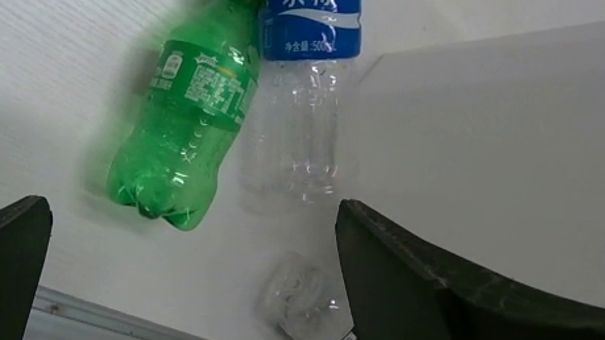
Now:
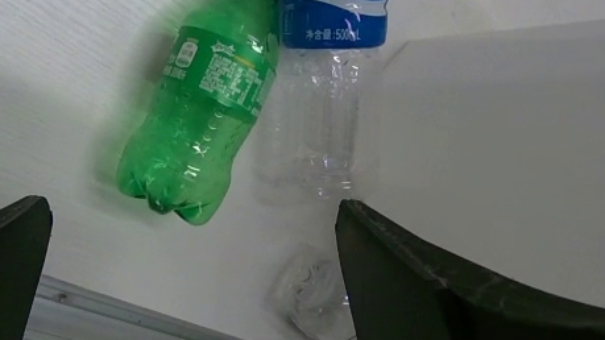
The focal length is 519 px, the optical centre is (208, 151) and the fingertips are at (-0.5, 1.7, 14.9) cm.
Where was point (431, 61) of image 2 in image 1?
[404, 70]
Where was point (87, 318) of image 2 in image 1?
[80, 329]
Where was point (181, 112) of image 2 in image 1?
[168, 122]
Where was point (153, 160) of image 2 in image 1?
[142, 170]
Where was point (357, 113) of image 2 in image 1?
[336, 121]
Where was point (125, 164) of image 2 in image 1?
[115, 173]
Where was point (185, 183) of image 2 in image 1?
[173, 189]
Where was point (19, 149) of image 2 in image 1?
[11, 161]
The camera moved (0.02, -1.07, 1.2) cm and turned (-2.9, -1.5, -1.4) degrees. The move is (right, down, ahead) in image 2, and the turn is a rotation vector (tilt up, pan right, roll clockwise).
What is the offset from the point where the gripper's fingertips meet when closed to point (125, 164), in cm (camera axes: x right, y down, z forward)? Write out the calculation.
Match in image 1: (115, 173)
Lens distortion: small
Corrected for the turn = (115, 173) rotated by (2.9, 1.5, 1.4) degrees = (129, 145)
Parallax in y = 145 - 164 = -19 px
Pixels from centre = 145 - 151 = -6 px
Depth = (focal length × move down - pixels from centre × move ahead) / parallax = (519 × (-1.07) - (-6) × 1.2) / (-19) = (-555.33 - (-7.2)) / (-19) = -548.13 / (-19) = 28.8 cm
Right of the camera = (x - centre x) × depth / focal length = (125 - 208) × 28.8 / 519 = -4.6 cm
Down from the camera = (y - centre y) × depth / focal length = (164 - 151) × 28.8 / 519 = 0.7 cm
From the fingertips = (right, down, depth) - fingertips = (-4.6, 0.7, 28.8) - (-0.5, 1.7, 14.9) = (-4.1, -1.0, 13.9) cm
Would the fingertips close on that exact spot? no
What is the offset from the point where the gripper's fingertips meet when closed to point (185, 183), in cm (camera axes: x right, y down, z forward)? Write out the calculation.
Match in image 1: (173, 189)
Lens distortion: small
Corrected for the turn = (173, 189) rotated by (2.9, 1.5, 1.4) degrees = (186, 162)
Parallax in y = 162 - 183 = -21 px
Pixels from centre = 162 - 151 = 11 px
Depth = (focal length × move down - pixels from centre × move ahead) / parallax = (519 × (-1.07) - 11 × 1.2) / (-21) = (-555.33 - 13.2) / (-21) = -568.53 / (-21) = 27.1 cm
Right of the camera = (x - centre x) × depth / focal length = (185 - 208) × 27.1 / 519 = -1.2 cm
Down from the camera = (y - centre y) × depth / focal length = (183 - 151) × 27.1 / 519 = 1.7 cm
From the fingertips = (right, down, depth) - fingertips = (-1.2, 1.7, 27.1) - (-0.5, 1.7, 14.9) = (-0.7, 0.0, 12.2) cm
Would the fingertips close on that exact spot? no
